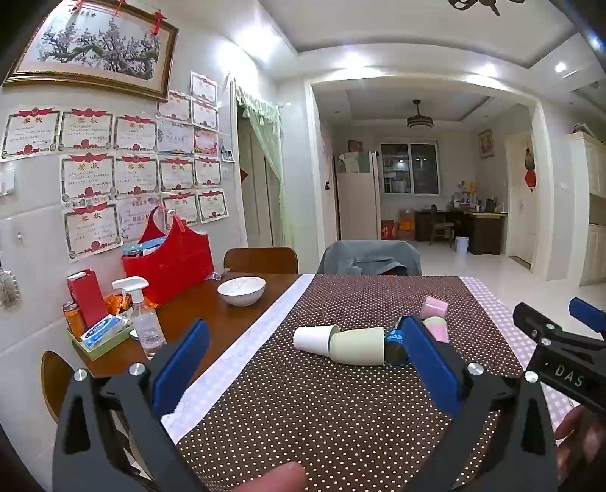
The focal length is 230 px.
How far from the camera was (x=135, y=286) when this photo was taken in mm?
418

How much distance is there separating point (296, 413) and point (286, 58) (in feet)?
8.955

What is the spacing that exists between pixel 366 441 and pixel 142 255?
2.974 feet

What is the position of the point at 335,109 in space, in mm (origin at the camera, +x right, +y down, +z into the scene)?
(533, -2463, 3397)

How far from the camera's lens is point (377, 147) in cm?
454.9

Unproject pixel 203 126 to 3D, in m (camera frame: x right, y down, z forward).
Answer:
(-0.644, -0.816, 1.234)

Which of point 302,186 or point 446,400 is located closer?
point 446,400

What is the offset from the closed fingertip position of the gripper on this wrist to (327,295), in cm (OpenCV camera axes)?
(7.9, 10.3, 64.9)

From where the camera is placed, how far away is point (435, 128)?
3.996 m

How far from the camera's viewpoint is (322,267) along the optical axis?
1226 millimetres

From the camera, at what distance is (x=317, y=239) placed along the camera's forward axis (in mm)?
2636

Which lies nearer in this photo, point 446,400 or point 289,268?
point 446,400

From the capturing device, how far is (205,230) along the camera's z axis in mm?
1337

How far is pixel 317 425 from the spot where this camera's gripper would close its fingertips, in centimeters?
28.4

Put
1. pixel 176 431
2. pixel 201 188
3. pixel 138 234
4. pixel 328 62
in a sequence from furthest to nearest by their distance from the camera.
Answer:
1. pixel 328 62
2. pixel 201 188
3. pixel 138 234
4. pixel 176 431

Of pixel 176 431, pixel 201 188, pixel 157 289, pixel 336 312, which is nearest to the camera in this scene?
pixel 176 431

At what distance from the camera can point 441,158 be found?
416.3cm

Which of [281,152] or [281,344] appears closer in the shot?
[281,344]

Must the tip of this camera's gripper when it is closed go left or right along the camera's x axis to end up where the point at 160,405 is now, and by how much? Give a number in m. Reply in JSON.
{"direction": "left", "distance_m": 0.050}

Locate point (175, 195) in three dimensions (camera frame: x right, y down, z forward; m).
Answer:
(-0.684, -0.311, 1.078)

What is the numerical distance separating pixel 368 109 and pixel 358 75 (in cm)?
187.7

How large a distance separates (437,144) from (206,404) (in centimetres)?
557.5

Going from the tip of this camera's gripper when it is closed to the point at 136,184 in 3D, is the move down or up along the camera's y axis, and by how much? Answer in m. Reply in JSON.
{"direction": "up", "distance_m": 0.354}

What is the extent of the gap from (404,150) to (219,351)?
5.237m

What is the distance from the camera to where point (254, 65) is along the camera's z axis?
5.743 feet

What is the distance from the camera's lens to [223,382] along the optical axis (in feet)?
1.295

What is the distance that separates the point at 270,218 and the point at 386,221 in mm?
3106
